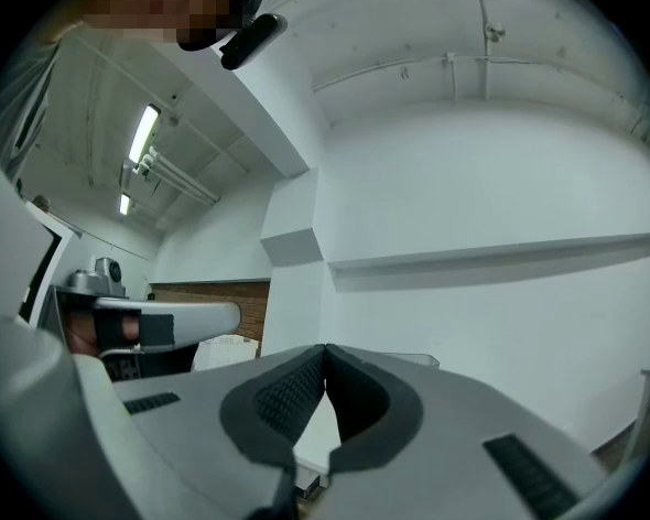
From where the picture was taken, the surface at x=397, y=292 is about 85.8 cm away.
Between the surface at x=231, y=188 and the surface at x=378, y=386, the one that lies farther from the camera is the surface at x=231, y=188.
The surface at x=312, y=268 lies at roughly 94.6 cm from the camera.
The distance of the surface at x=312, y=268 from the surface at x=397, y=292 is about 49.3 cm.
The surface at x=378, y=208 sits 92.4 cm from the camera.
